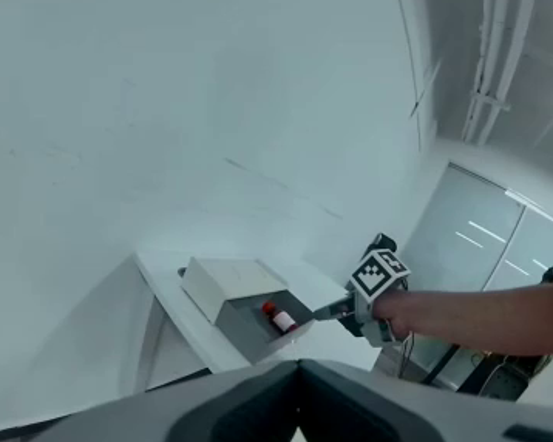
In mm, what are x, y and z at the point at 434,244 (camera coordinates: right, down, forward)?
(1898, 252, 2435)

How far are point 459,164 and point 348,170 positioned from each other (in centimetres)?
218.7

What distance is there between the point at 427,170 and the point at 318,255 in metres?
2.089

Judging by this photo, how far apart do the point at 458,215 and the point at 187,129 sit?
9.725ft

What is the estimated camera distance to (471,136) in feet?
7.132

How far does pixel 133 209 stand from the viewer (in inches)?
19.76

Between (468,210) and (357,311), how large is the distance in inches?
112.97

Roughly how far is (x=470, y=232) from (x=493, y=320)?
2.812 metres

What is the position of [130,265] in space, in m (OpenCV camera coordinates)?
(-0.379, 0.106, 0.550)

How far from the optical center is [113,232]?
48.5 centimetres

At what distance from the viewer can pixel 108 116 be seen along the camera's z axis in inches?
15.01

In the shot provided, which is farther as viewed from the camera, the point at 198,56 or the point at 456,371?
the point at 456,371

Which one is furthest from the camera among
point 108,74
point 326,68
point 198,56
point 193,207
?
point 326,68

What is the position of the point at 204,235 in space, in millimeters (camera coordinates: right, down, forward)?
(-220, 43, 703)

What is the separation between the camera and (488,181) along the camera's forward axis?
2147mm

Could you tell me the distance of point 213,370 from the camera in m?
0.349

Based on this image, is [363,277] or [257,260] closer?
[363,277]

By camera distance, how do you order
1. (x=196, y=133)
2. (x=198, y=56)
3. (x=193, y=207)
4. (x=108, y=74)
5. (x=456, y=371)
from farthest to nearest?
(x=456, y=371) → (x=193, y=207) → (x=196, y=133) → (x=198, y=56) → (x=108, y=74)

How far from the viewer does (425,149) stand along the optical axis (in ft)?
7.289

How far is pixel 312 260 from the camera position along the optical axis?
1.386 meters

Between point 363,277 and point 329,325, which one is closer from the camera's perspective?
point 363,277

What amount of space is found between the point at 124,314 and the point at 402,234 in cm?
284.9

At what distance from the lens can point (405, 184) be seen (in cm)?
219.2
